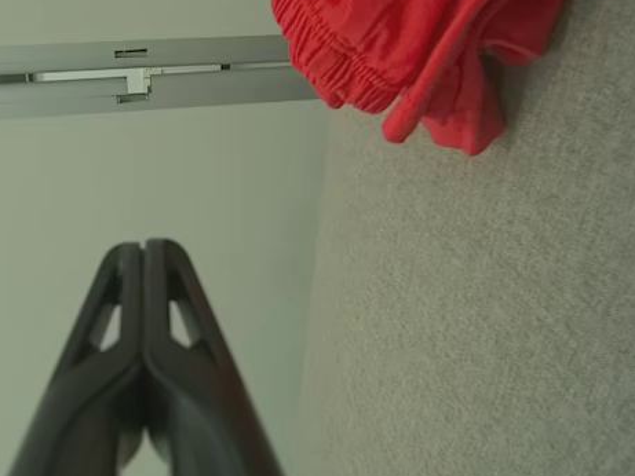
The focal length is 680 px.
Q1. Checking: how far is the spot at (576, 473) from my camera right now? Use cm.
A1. 22.0

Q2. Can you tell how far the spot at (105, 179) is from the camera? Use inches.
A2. 27.4

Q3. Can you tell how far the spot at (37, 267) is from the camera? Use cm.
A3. 72.2

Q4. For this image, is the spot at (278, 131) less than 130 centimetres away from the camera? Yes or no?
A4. Yes.

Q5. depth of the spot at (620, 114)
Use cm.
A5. 19.3

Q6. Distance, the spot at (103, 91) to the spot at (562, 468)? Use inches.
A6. 21.7

